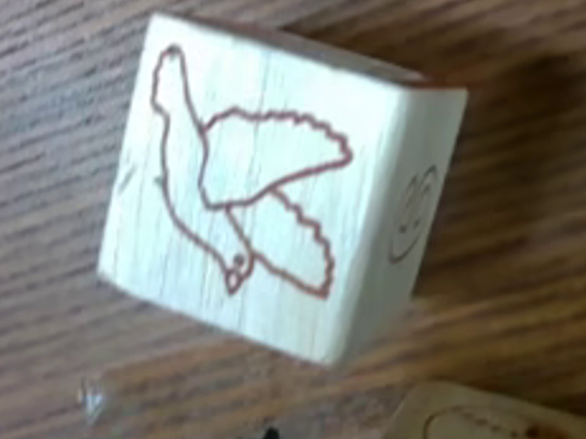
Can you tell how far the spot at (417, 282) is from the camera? 11.3 centimeters
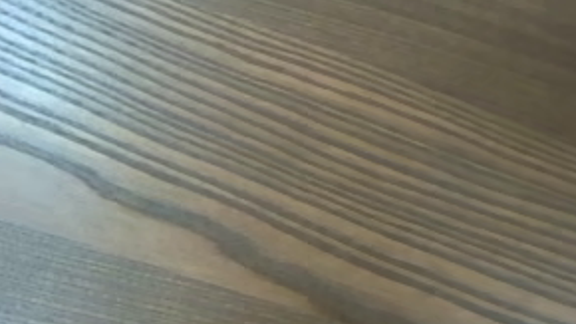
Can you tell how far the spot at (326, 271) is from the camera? 37.0 centimeters
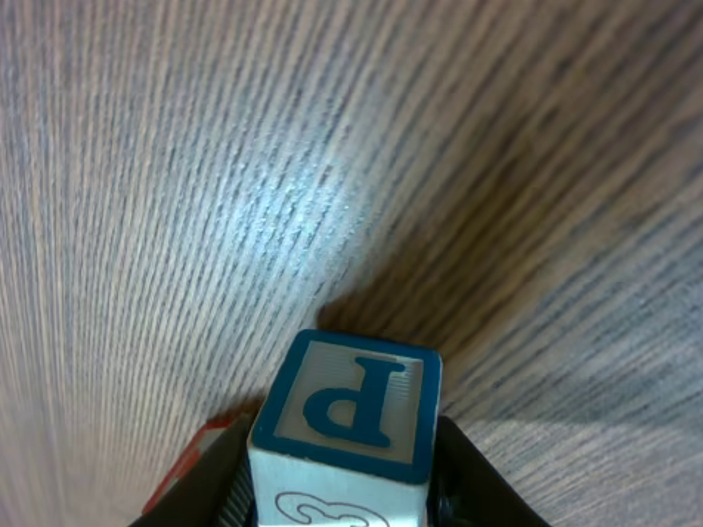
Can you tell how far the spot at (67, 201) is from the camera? 10.8 centimeters
